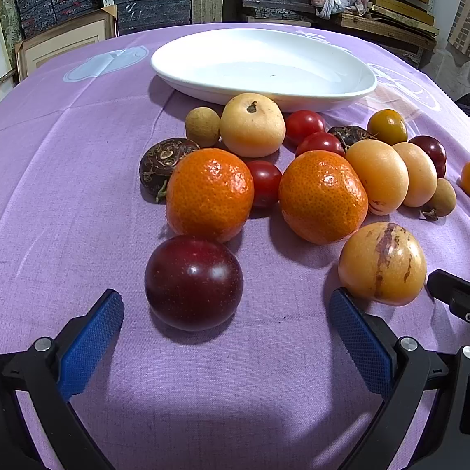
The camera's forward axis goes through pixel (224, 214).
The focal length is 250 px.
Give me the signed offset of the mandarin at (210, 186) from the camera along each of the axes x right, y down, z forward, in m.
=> (-0.007, -0.013, 0.101)
